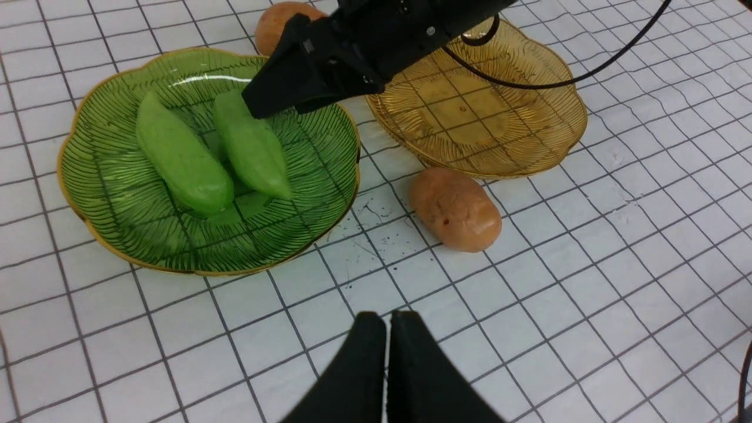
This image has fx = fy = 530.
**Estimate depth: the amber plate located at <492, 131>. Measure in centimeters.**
59.2 centimeters

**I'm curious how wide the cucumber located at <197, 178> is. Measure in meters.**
0.045 meters

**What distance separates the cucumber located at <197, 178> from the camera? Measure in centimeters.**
43.2 centimeters

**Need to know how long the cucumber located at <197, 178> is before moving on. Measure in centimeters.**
11.7 centimeters

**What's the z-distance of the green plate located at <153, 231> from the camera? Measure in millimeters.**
445 millimeters

